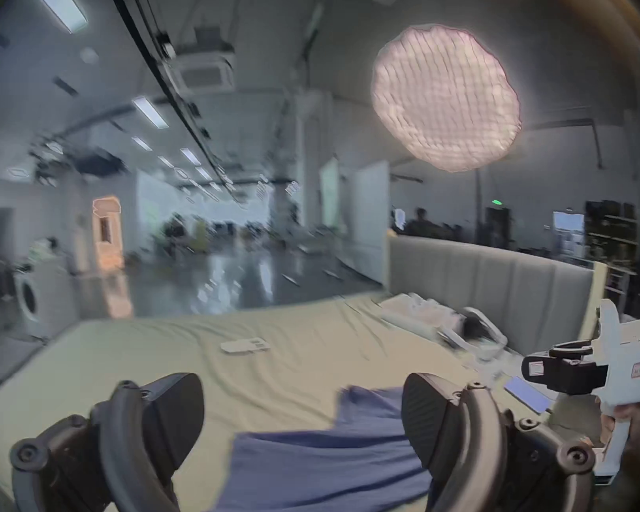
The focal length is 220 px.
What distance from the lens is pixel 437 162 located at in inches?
46.82

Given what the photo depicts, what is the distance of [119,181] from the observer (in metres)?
4.78

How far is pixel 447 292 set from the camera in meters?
0.92

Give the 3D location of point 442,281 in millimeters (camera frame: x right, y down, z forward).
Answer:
(571, 108, 946)

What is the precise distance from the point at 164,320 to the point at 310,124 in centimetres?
614.3

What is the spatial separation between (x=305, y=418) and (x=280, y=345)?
360 mm

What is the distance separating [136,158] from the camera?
4981 mm

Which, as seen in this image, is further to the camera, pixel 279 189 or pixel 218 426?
pixel 279 189

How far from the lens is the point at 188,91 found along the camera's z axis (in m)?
2.62

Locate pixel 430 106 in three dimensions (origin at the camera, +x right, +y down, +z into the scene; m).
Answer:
(0.593, -0.808, 0.946)

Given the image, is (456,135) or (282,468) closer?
(282,468)

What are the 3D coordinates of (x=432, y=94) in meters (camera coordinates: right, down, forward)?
(0.588, -0.842, 0.878)

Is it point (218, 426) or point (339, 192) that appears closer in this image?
point (218, 426)

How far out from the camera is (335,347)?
0.75 metres

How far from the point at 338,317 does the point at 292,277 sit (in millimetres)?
2899

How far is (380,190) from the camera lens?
306.9 centimetres

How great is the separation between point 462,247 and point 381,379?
2.119 ft

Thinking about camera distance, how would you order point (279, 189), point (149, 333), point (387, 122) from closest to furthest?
point (149, 333) → point (387, 122) → point (279, 189)

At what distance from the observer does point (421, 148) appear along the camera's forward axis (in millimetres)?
1190

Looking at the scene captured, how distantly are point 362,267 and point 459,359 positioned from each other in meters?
3.28

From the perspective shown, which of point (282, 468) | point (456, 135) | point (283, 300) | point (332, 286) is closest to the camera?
point (282, 468)

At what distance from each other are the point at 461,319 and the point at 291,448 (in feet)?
2.33

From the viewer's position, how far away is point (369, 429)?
1.235 feet
